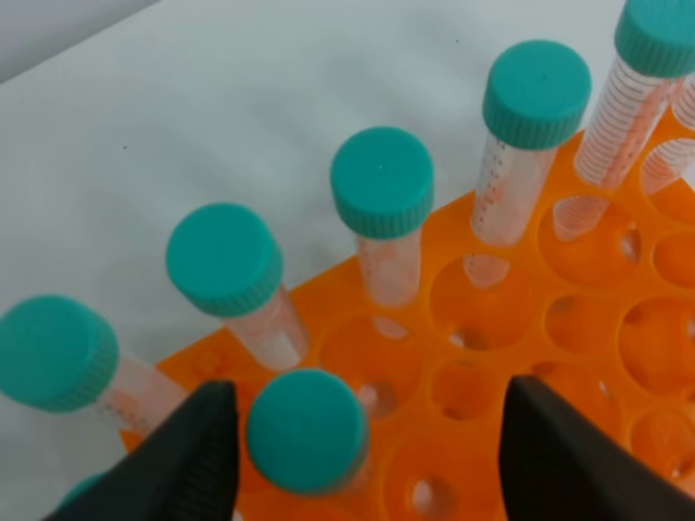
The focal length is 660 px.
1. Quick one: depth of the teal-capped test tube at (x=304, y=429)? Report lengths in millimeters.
105 mm
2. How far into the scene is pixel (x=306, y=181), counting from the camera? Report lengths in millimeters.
264 mm
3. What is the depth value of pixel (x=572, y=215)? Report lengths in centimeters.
19.9 cm
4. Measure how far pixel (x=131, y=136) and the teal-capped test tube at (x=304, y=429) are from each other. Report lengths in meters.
0.208 m
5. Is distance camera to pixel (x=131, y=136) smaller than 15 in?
yes
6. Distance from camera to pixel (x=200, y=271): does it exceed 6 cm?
yes
